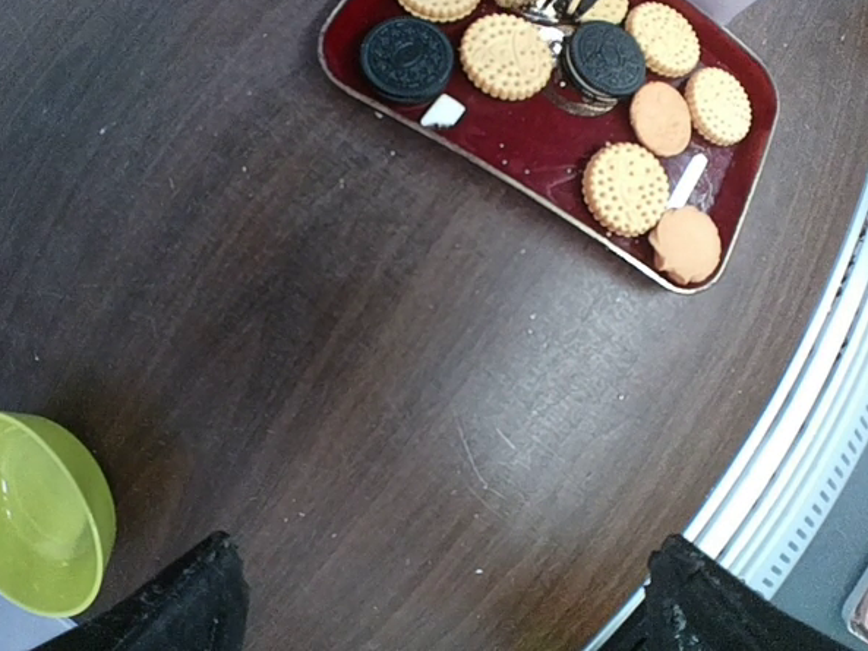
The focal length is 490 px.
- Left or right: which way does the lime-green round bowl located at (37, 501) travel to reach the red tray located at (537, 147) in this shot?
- Right
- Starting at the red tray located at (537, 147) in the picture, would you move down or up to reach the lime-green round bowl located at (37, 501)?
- Down
